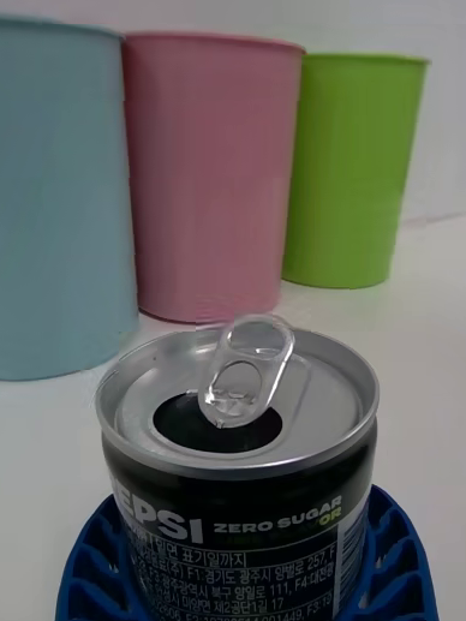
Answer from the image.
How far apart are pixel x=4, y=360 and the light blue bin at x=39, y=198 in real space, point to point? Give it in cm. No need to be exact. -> 12
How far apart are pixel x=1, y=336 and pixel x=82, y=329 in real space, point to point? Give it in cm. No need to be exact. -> 5
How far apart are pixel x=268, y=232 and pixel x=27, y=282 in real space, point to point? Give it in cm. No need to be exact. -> 20
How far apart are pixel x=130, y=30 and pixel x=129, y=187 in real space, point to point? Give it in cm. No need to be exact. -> 18
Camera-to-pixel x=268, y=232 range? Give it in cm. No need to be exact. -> 42
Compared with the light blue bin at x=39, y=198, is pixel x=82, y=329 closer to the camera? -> no
